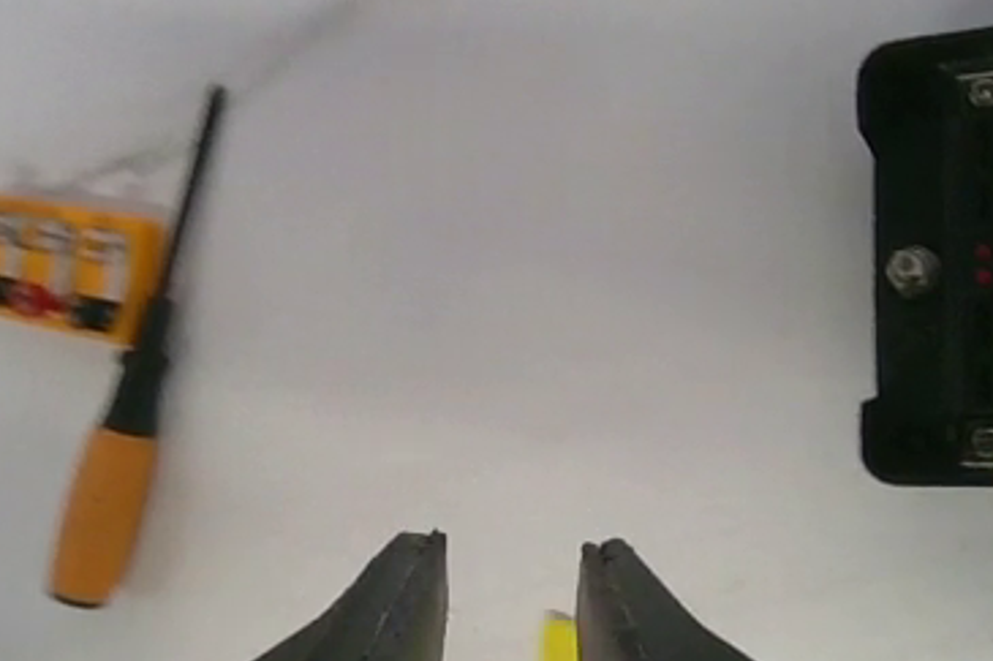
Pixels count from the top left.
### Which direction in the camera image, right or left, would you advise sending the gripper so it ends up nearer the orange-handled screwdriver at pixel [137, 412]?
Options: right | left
left

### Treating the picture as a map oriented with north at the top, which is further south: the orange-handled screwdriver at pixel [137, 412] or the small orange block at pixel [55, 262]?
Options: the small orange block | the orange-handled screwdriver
the orange-handled screwdriver

